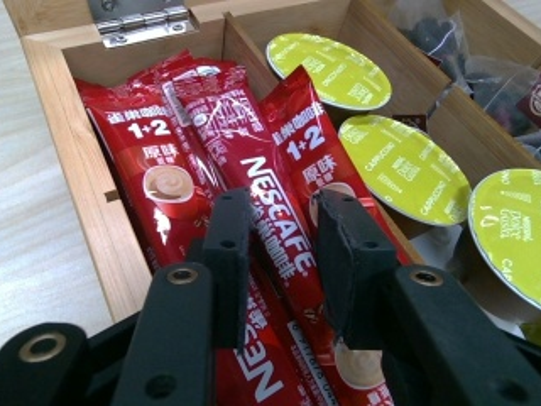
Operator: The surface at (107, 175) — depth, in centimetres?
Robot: It's 10.2 cm away.
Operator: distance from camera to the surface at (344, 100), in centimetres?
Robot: I'd estimate 13.3 cm.
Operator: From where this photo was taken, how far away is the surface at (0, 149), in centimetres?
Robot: Depth: 18.5 cm.
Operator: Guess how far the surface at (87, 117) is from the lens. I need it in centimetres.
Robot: Roughly 11.2 cm from the viewpoint.
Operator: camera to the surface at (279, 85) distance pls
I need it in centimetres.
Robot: It's 12.1 cm away.
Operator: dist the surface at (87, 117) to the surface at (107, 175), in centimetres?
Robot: I get 2.4 cm.
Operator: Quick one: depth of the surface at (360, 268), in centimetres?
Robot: Close to 7.1 cm.
